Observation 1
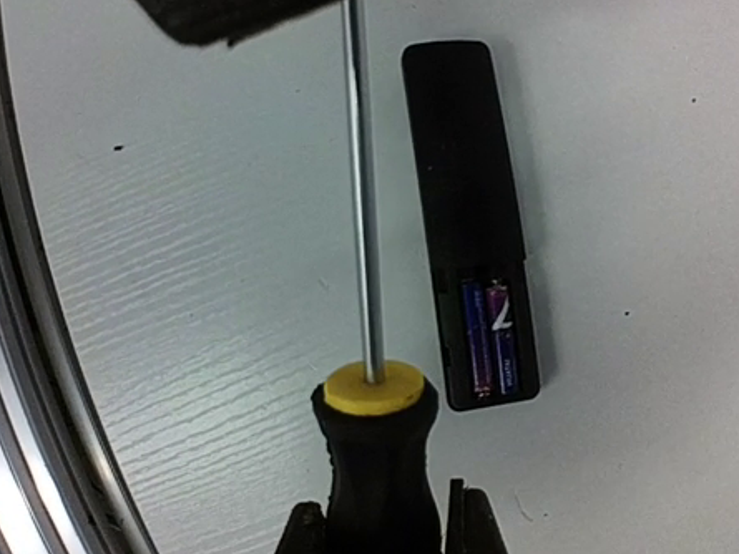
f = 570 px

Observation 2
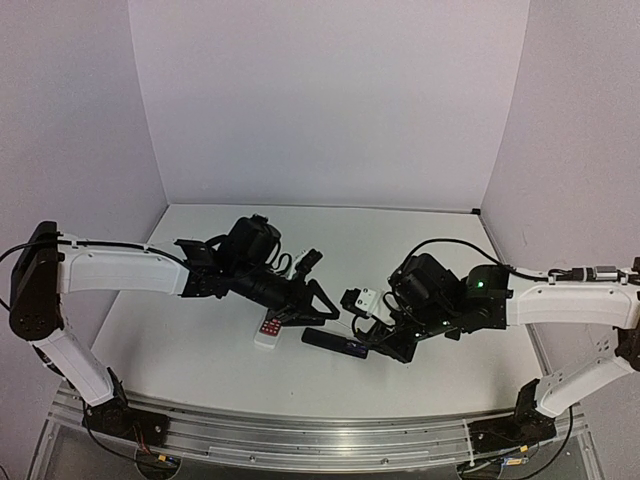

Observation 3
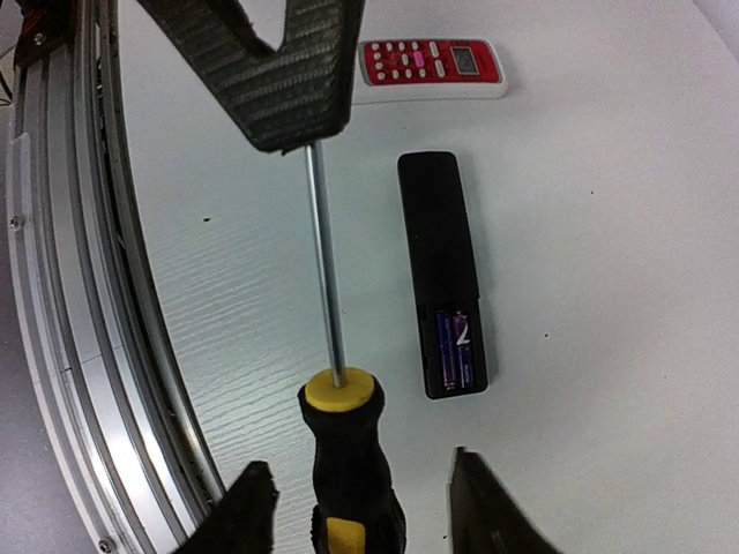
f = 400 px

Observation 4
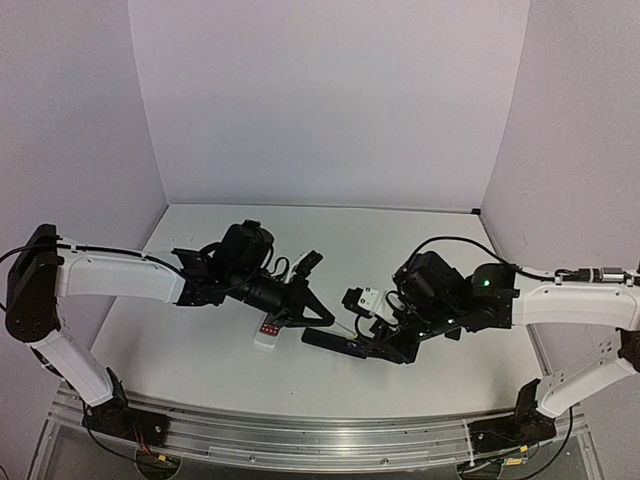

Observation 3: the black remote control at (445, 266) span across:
39 millimetres
